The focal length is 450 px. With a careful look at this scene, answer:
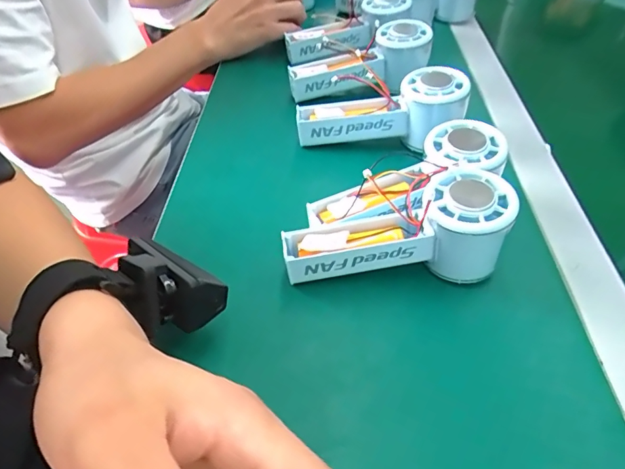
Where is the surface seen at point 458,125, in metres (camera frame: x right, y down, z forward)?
(0.109, -0.082, 0.337)

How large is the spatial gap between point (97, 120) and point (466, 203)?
0.51 m

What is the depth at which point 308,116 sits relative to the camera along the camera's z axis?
413mm

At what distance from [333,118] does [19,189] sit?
0.25 m

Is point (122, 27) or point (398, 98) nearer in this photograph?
point (398, 98)

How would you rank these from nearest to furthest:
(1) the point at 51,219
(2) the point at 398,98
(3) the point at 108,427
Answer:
1. (3) the point at 108,427
2. (1) the point at 51,219
3. (2) the point at 398,98

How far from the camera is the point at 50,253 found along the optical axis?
272mm

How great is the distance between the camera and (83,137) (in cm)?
59.6

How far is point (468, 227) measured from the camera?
0.875 feet

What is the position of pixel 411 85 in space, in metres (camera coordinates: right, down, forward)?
(0.086, -0.129, 0.390)

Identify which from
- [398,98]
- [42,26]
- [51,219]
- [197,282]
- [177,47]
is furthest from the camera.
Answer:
[177,47]

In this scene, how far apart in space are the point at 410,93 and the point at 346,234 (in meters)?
0.16

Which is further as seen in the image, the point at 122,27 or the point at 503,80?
the point at 122,27

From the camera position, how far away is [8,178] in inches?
12.70

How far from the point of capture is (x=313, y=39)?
0.51 m

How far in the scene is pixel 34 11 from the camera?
1.474 ft

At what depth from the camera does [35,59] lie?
44.5 centimetres

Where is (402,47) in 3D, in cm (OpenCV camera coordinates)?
(9.0, -18.6, 44.8)

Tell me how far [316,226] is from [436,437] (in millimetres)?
163

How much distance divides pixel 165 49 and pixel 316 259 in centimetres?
39.0

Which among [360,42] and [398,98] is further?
[360,42]

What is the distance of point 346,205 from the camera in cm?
33.0

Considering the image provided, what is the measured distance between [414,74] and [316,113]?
0.09 meters
